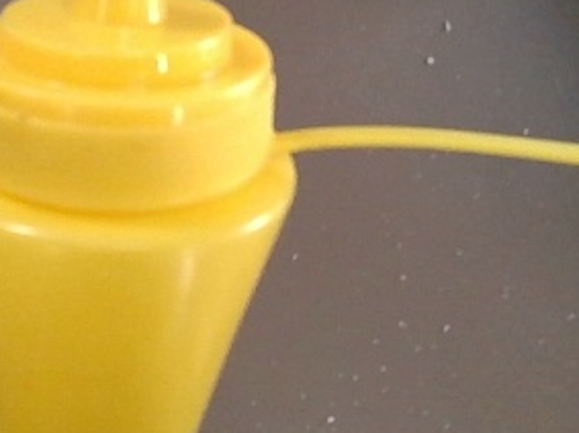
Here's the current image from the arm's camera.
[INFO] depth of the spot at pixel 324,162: 36.3 cm.
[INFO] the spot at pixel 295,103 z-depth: 35.5 cm.
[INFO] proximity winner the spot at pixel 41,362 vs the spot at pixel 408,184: The spot at pixel 41,362.
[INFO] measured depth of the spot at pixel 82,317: 8.1 cm.
